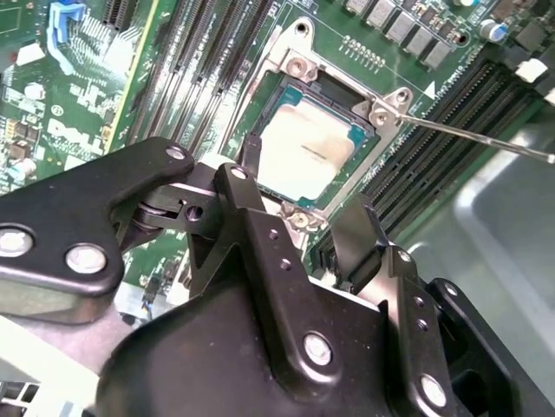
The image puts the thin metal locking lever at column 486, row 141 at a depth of 118 mm.
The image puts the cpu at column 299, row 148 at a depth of 166 mm.
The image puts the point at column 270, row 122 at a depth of 159 mm.
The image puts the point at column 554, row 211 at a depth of 147 mm.
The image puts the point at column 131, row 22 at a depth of 140 mm.
